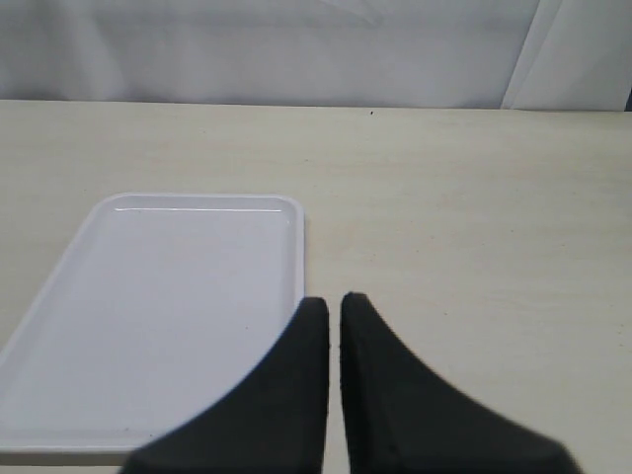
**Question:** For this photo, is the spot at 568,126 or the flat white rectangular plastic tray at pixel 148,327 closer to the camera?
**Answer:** The flat white rectangular plastic tray at pixel 148,327

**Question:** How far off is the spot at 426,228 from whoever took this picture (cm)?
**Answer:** Approximately 46.0 cm

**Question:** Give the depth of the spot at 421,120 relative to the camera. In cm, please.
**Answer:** Approximately 66.6 cm

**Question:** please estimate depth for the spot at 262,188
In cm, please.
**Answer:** Approximately 51.3 cm

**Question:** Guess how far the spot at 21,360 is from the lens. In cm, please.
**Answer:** Approximately 32.2 cm

